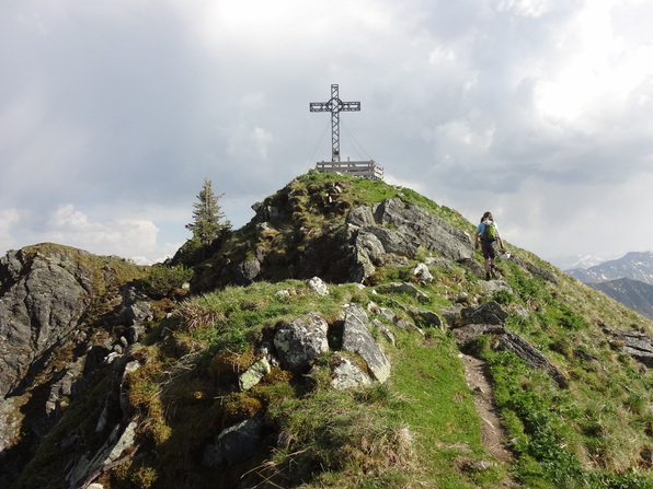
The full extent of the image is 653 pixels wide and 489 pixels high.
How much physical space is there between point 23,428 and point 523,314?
4330cm

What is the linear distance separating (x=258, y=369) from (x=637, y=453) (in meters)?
11.1

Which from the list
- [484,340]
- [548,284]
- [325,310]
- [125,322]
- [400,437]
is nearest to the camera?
[400,437]

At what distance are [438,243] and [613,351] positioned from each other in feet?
41.3

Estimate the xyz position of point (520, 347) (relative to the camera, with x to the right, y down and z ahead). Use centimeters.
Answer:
(780, 414, 1517)

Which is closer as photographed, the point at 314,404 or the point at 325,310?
the point at 314,404

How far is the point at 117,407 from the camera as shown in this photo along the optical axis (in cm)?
1088

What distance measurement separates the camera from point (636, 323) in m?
29.1

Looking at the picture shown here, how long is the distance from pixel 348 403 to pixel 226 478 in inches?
127

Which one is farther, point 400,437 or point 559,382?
point 559,382

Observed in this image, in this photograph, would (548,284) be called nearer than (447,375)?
No

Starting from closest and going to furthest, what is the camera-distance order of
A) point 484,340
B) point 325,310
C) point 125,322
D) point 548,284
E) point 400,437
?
point 400,437
point 325,310
point 484,340
point 548,284
point 125,322

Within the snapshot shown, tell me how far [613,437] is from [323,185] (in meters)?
34.3

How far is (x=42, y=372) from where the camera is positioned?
140 ft

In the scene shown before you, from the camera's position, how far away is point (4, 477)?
28.2 m

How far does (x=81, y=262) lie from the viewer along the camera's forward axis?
56.1 m

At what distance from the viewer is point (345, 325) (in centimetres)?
1152

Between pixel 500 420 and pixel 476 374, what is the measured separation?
2840 mm

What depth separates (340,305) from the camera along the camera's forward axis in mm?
13649

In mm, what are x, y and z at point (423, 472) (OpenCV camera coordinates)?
(1857, 4365, 7229)

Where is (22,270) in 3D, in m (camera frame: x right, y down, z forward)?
(-42.91, 3.78, 54.29)

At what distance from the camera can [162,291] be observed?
4176cm

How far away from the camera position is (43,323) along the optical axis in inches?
1968
